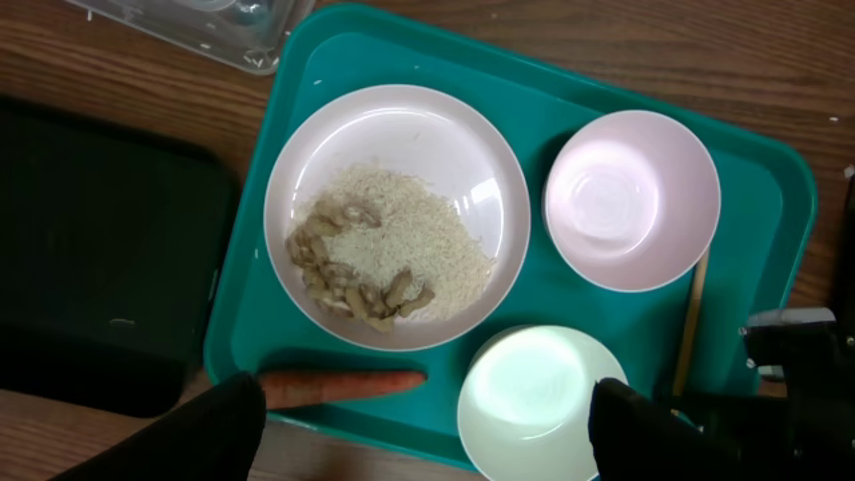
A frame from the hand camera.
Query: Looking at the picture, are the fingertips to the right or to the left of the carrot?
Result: right
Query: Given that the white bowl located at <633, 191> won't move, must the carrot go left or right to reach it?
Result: right
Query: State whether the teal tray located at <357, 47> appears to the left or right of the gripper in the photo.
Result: left
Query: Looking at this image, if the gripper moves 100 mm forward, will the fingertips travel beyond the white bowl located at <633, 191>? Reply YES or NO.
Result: NO
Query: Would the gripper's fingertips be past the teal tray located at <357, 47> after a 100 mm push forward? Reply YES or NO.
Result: NO
